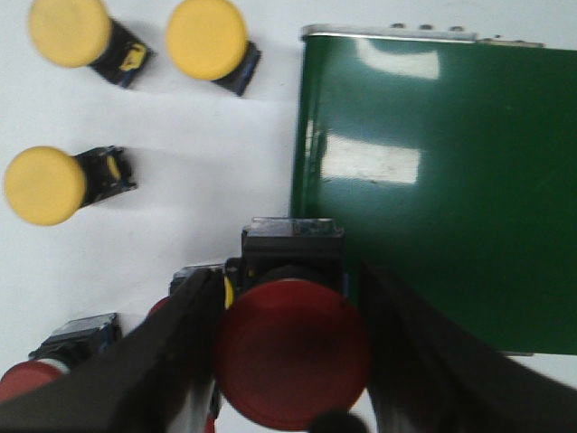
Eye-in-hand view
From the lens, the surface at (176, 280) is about 27 centimeters away.
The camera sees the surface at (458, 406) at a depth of 7 centimeters.
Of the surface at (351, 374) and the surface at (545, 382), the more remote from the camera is the surface at (351, 374).
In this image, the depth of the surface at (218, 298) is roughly 13 centimeters.
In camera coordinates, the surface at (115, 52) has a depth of 24 centimeters.
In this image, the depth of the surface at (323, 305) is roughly 10 centimeters.
